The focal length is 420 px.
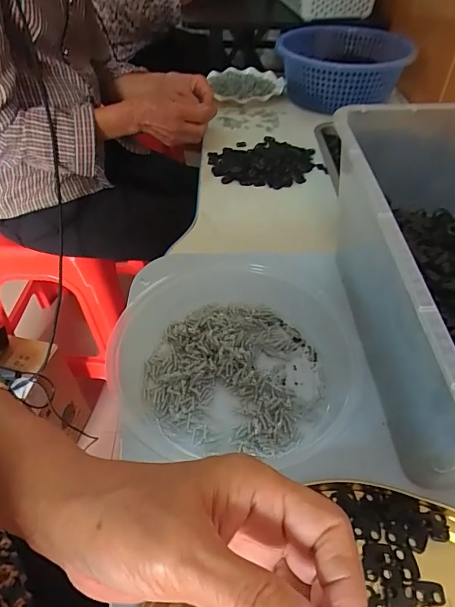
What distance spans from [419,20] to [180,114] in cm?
65.6

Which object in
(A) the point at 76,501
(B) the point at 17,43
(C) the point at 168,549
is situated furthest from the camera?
(B) the point at 17,43

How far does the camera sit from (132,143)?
0.903m

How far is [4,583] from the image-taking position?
1.055 feet

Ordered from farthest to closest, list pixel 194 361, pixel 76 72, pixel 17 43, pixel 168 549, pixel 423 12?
1. pixel 423 12
2. pixel 76 72
3. pixel 17 43
4. pixel 194 361
5. pixel 168 549

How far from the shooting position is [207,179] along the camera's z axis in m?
0.705

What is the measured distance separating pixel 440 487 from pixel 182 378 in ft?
0.660

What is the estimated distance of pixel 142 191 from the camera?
0.802 meters

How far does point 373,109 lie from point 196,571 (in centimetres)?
36.0

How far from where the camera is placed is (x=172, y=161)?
36.09 inches

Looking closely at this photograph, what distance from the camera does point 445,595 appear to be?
0.826ft

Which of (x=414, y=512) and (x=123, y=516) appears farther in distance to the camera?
(x=414, y=512)

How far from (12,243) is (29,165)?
0.195 m

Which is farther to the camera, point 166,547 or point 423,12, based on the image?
point 423,12

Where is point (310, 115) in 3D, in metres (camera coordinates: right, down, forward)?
(0.168, -0.379, 0.849)

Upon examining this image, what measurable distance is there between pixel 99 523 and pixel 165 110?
0.669 metres

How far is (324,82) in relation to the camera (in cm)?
80.4

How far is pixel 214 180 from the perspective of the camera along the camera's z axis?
70.4 cm

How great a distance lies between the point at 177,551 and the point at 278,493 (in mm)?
48

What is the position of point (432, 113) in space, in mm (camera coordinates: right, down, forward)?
(180, -166, 367)

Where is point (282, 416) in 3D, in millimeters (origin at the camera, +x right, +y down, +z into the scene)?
(43, 87, 324)

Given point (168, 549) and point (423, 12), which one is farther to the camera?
point (423, 12)

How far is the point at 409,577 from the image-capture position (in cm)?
25.8
